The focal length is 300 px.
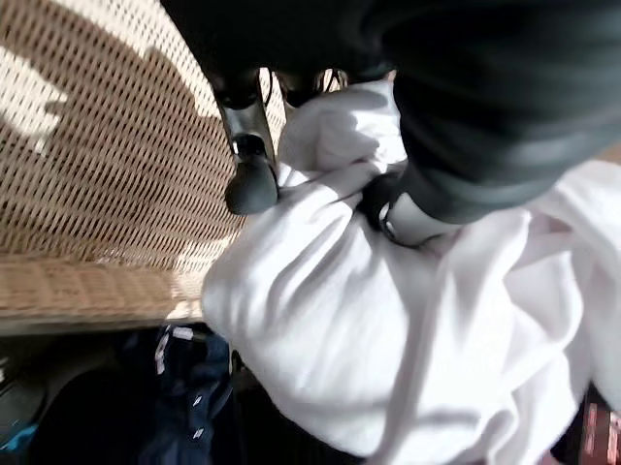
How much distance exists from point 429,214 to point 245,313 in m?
0.059

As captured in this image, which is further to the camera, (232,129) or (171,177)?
(171,177)

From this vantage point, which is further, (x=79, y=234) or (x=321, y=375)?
(x=79, y=234)

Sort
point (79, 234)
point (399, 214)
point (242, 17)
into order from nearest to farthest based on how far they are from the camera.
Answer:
point (242, 17) < point (399, 214) < point (79, 234)

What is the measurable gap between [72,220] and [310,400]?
26.4 centimetres

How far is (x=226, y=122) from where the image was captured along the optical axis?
0.110 meters

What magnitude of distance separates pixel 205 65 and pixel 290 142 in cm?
3.5

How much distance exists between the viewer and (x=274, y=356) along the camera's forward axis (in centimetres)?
8.9

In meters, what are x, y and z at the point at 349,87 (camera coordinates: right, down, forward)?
(0.011, -0.055, 0.104)

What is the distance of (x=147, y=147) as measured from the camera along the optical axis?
0.265 metres

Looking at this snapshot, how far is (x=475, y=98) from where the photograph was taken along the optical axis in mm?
47

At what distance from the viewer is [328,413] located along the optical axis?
9.0 centimetres

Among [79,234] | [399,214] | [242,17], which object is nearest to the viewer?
[242,17]

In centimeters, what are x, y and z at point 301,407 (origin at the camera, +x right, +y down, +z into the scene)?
(-0.5, 4.8, 9.2)

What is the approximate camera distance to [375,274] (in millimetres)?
92

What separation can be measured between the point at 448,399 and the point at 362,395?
2.4 cm

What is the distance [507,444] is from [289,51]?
0.437 ft

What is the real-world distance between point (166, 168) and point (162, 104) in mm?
53

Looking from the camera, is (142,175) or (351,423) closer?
(351,423)

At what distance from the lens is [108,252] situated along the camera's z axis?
277 mm

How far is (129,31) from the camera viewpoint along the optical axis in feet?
0.756

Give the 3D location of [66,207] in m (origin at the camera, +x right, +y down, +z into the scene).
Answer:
(-0.201, -0.034, 0.244)

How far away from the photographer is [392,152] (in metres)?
0.107
